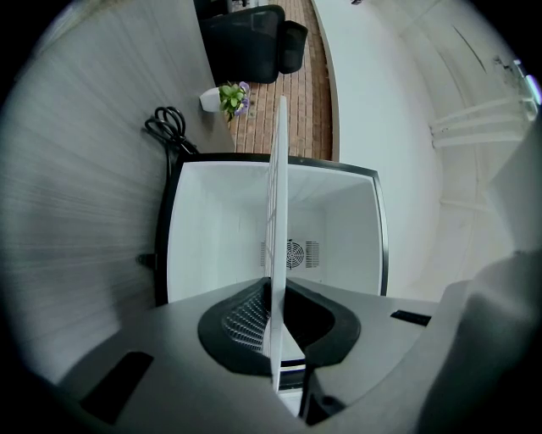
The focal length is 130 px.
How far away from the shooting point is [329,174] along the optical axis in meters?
0.242

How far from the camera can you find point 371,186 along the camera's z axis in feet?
0.794

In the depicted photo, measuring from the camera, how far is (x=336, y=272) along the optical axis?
0.341 meters

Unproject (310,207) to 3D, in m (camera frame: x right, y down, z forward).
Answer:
(0.133, -0.031, 0.432)

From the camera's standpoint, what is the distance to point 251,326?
0.247 feet

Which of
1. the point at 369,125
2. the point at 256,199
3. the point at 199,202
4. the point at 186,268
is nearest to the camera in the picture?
the point at 186,268

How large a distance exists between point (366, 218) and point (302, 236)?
20.9 centimetres

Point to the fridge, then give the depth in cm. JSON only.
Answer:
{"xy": [221, 247], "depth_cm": 38.2}

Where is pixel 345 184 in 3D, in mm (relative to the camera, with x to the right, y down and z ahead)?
(176, -76, 275)

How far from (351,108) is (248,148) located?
0.767m

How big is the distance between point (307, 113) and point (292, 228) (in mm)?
869

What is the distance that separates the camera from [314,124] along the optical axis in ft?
2.535

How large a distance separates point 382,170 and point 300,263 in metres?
0.924

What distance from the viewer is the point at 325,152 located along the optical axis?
0.818m

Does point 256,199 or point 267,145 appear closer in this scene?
point 256,199

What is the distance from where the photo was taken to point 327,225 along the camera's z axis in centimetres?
42.1

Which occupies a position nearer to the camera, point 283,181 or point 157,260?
point 283,181

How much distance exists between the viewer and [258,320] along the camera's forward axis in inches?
3.26

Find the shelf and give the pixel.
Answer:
(277,221)
